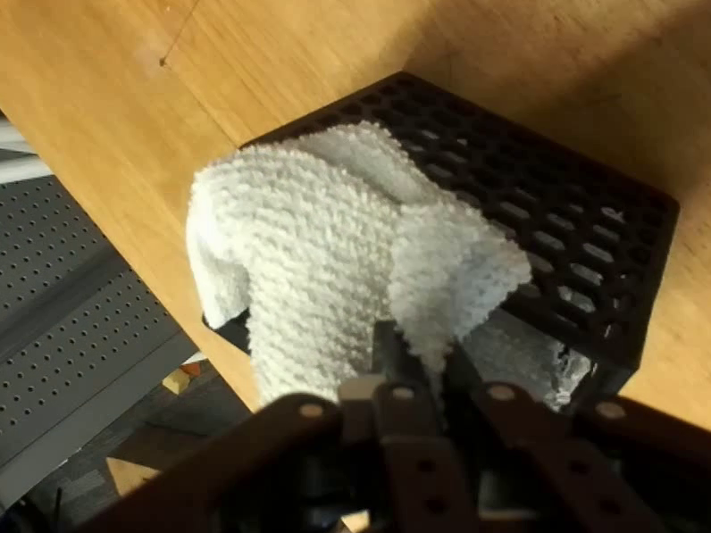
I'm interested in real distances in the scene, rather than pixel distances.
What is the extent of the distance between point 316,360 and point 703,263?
20.2 centimetres

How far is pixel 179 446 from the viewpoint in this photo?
1.998 m

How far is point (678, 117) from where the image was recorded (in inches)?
10.81

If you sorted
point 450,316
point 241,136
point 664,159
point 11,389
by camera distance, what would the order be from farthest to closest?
point 11,389
point 241,136
point 664,159
point 450,316

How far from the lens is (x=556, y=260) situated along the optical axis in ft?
0.715

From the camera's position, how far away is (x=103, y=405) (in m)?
1.001

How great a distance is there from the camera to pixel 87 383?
3.279 feet

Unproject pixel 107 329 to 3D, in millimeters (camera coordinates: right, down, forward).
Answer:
(-415, 106, 1063)

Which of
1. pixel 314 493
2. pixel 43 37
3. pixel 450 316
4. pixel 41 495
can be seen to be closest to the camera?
pixel 314 493

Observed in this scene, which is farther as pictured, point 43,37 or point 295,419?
point 43,37

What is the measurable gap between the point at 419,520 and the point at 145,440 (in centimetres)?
217.6

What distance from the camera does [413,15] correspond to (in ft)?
0.997

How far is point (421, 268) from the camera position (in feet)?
0.537

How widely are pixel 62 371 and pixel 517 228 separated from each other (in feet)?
3.018

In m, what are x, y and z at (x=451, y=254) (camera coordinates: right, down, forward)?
(0.023, -0.003, 0.165)

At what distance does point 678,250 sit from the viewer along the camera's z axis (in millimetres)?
296

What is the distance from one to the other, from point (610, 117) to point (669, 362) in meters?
0.119

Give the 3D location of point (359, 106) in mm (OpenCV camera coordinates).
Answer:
(1, -66, 271)

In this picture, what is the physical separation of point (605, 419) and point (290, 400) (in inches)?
2.23

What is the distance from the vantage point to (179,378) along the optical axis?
1.910 metres

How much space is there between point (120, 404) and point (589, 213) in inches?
36.75

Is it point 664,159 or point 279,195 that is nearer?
point 279,195

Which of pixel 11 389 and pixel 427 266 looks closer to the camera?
pixel 427 266
